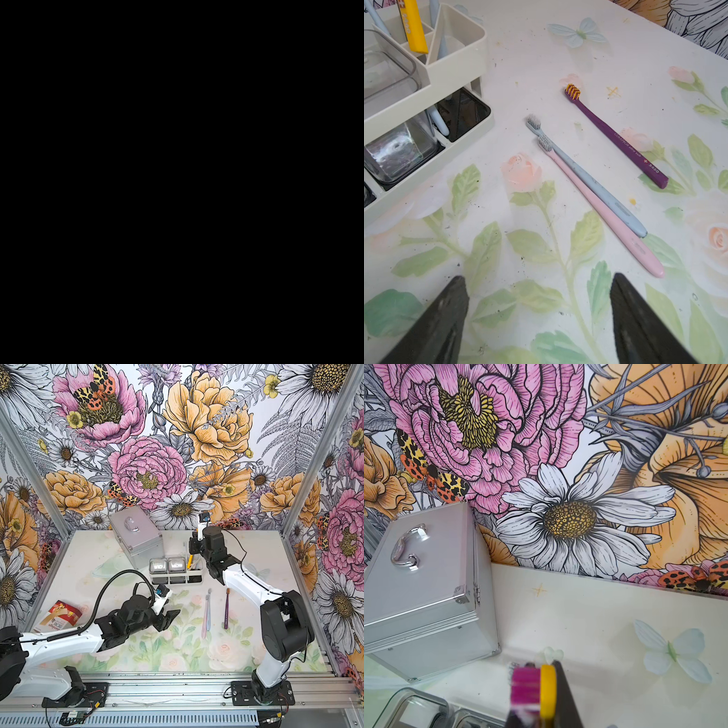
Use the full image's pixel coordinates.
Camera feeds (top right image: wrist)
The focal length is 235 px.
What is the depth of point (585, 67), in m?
0.400
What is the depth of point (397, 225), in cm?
22.6
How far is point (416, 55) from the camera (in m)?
0.198
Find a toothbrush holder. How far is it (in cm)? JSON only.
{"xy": [452, 62], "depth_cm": 19.3}
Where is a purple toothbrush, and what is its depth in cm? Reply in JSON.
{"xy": [618, 138], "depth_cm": 30.5}
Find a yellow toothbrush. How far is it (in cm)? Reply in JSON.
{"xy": [406, 7], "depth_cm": 17.1}
